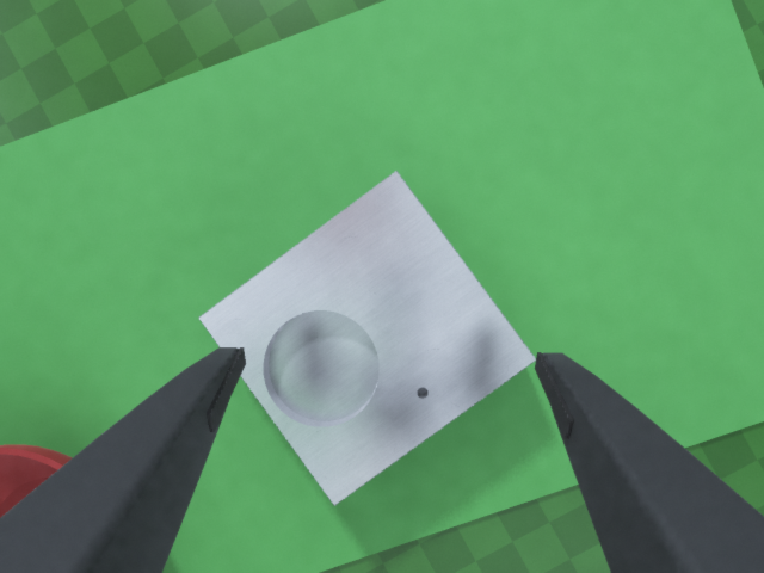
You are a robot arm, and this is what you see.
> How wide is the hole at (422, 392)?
0.5 cm
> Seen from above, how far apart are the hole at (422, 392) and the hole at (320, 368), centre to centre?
4.4 cm
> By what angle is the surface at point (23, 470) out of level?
37 deg
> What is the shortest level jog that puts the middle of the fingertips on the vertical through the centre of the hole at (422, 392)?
2.6 cm
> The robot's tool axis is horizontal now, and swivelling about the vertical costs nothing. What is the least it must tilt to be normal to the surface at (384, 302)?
90 deg
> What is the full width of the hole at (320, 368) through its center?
4.9 cm
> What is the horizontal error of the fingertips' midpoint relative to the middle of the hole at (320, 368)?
3.2 cm
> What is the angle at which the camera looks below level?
88 deg
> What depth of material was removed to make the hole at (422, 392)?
0.9 cm
